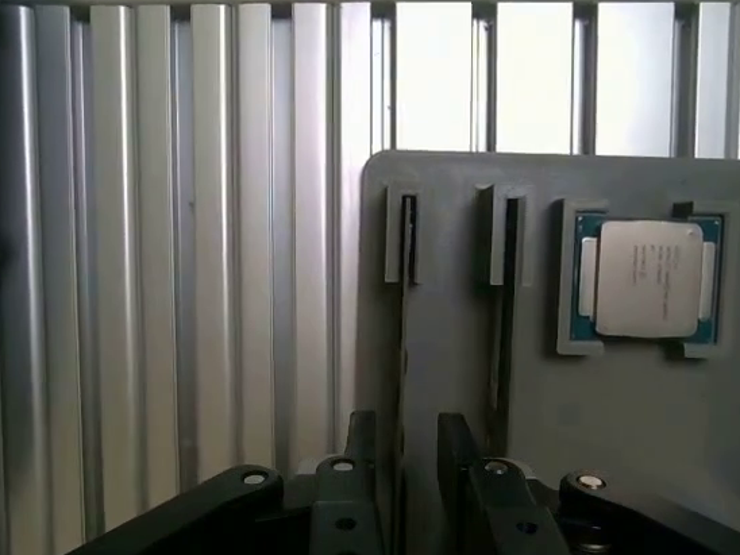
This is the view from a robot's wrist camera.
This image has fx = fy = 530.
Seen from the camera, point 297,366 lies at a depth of 21.4 cm.
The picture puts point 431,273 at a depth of 20.6 cm.
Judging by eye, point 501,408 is 19.3 cm from the camera.
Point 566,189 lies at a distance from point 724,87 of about 7.8 cm.
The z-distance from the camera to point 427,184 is 20.5 cm.
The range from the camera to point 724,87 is 21.1 cm.
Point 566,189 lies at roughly 20.4 cm from the camera.
